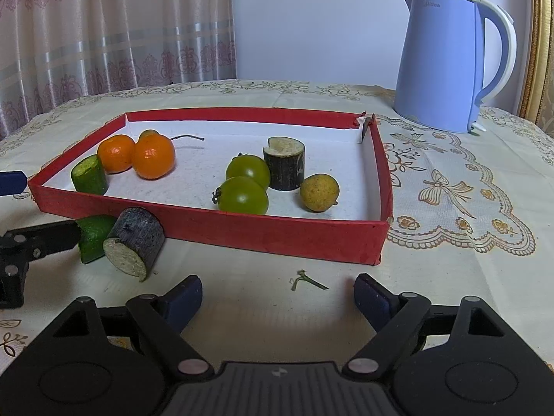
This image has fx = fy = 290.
Which way, right or left, should you tell someone standing in front of the camera and facing it to turn so the blue electric kettle near (441, 92) is straight ahead?
left
Would the small green stem scrap near (303, 276) need a longer hook than the blue electric kettle near (441, 92) to pull it in to the camera?
no
Is the x-value of the small green stem scrap near (303, 276) larger than that of the blue electric kettle near (441, 92) in the image?
no
